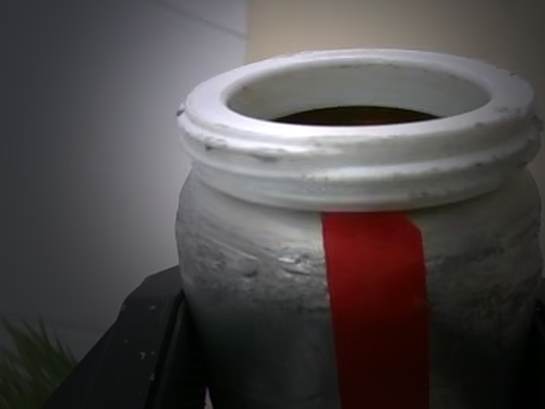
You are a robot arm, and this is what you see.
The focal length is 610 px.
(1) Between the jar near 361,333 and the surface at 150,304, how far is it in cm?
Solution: 2.9
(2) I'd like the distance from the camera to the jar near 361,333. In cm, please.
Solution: 6.1
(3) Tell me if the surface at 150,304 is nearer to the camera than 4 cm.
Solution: no
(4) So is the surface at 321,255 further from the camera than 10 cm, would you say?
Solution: no
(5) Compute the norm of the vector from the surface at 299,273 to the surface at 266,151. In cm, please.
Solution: 1.3
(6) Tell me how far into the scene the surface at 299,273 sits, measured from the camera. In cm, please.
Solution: 6.1
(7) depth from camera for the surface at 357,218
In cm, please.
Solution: 6.0
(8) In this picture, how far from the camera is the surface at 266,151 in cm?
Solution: 6.0
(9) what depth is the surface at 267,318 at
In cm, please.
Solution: 6.4
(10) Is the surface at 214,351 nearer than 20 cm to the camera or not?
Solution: yes
